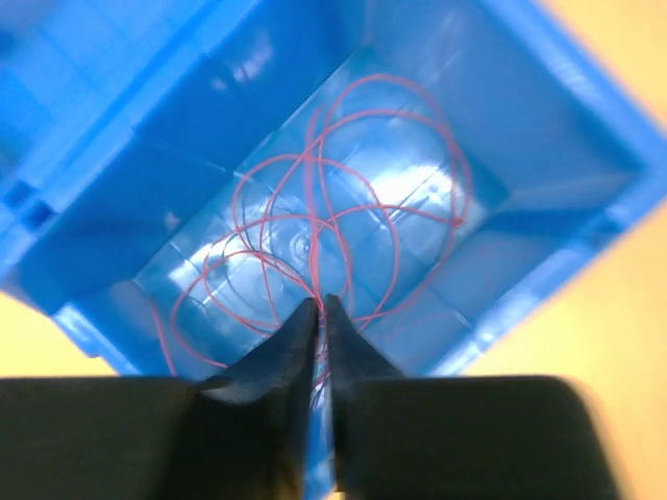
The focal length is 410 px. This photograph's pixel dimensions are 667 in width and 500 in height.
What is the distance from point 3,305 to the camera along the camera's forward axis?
0.860 feet

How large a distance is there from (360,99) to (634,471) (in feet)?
0.927

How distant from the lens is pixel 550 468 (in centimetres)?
2.9

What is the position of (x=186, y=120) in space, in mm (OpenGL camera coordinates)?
(-58, 51, -158)

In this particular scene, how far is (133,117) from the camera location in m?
0.138

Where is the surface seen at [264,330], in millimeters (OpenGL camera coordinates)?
(-44, -48, -253)

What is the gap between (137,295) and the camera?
245mm

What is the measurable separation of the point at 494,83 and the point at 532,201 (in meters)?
0.067

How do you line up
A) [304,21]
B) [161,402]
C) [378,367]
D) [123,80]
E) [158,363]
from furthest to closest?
[158,363]
[304,21]
[123,80]
[378,367]
[161,402]

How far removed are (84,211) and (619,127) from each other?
0.190 m

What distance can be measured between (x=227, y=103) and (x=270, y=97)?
0.110 feet

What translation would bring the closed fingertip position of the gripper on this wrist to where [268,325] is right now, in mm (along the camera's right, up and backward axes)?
(-36, -25, -104)

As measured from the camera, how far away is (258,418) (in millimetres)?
45

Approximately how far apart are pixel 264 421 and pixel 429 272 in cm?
20.8

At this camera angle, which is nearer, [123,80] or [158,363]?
[123,80]

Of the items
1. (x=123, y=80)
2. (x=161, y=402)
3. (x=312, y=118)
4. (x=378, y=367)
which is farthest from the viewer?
(x=312, y=118)

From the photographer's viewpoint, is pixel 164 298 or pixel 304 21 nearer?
pixel 304 21

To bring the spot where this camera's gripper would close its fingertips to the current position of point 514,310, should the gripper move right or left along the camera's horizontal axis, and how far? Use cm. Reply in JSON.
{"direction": "right", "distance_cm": 6.7}

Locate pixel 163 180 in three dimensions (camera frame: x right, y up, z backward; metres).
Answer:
(-0.077, 0.032, -0.183)

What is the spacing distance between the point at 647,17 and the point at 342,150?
0.190m

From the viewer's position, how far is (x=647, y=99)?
0.236 meters

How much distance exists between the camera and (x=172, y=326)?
0.245 meters

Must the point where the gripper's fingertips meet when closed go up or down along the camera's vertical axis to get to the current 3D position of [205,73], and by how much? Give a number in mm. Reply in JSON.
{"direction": "up", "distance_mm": 82}

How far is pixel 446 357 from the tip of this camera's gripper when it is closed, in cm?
4.8

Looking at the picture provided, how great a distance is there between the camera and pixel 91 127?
0.139m

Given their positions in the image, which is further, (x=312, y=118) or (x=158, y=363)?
(x=312, y=118)

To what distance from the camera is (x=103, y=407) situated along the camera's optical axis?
33 mm
